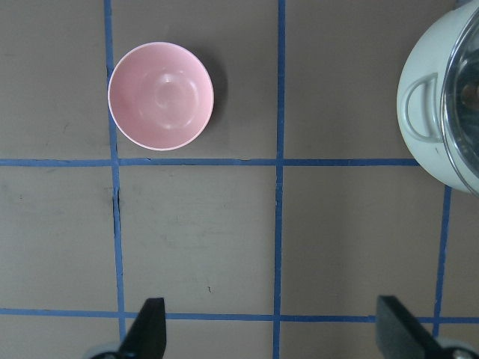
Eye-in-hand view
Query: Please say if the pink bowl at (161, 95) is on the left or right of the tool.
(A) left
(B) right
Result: A
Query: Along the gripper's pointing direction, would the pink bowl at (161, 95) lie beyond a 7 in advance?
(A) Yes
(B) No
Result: A
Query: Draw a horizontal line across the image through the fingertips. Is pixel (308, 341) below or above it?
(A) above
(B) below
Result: B
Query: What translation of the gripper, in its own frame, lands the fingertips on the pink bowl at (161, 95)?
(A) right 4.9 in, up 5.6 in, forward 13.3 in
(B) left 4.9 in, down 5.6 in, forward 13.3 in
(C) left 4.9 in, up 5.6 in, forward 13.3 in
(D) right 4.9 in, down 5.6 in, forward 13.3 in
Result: C
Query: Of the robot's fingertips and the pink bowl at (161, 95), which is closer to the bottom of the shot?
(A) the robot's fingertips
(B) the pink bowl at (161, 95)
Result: A
